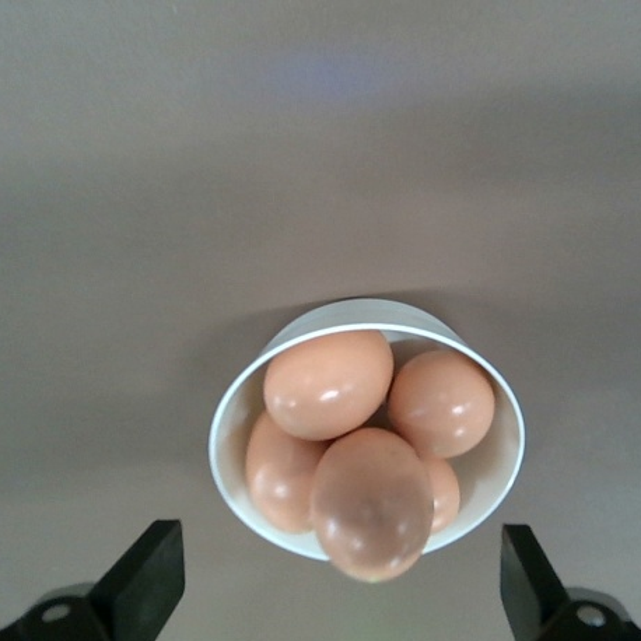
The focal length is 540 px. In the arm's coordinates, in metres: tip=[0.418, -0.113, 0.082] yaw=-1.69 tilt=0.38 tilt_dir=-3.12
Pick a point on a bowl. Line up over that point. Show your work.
Bowl: pixel (486, 469)
Going straight down, the gripper lands at: (346, 500)
Error right in the image ≈ 0.059 m
Error up in the image ≈ -0.026 m, after correcting for the viewing angle (in raw pixels, the point is above the landing spot)
Image right, in the arm's axes = (cos(yaw), sin(yaw)) = (cos(-1.69), sin(-1.69)) = (-0.119, -0.993)
Image up, in the arm's axes = (-sin(yaw), cos(yaw)) = (0.993, -0.119)
Move = error right × image right + error up × image up = 0.059 × (-0.119, -0.993) + (-0.026) × (0.993, -0.119) = (-0.033, -0.055) m
New position = tip + move = (0.418, -0.113) + (-0.033, -0.055) = (0.385, -0.168) m
Distance to move = √((-0.033)² + (-0.055)²) = 0.064 m
Lined up before moving (within 0.02 m)? 0.064 ≥ 0.02, so no
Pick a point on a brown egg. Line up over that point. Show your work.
Brown egg: pixel (371, 496)
Going straight down, the gripper lands at: (346, 500)
Error right in the image ≈ 0.008 m
Error up in the image ≈ 0.001 m
Image right, in the arm's axes = (cos(yaw), sin(yaw)) = (cos(-1.69), sin(-1.69)) = (-0.119, -0.993)
Image up, in the arm's axes = (-sin(yaw), cos(yaw)) = (0.993, -0.119)
Move = error right × image right + error up × image up = 0.008 × (-0.119, -0.993) + 0.001 × (0.993, -0.119) = (0.000, -0.008) m
New position = tip + move = (0.418, -0.113) + (0.000, -0.008) = (0.418, -0.121) m
Distance to move = √(0.000² + (-0.008)²) = 0.008 m
Lined up before moving (within 0.02 m)? 0.008 < 0.02, so yes
